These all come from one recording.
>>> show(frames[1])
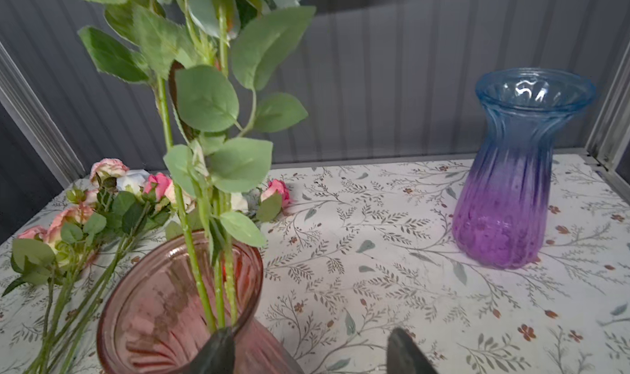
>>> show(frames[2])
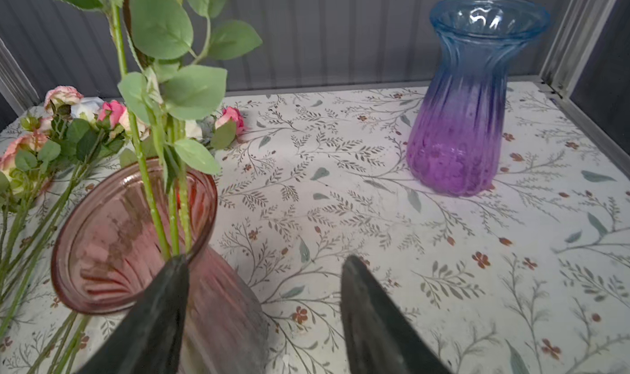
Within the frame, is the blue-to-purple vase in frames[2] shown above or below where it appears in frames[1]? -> above
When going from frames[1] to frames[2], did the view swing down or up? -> down
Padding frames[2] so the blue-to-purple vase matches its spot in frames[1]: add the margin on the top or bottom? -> top
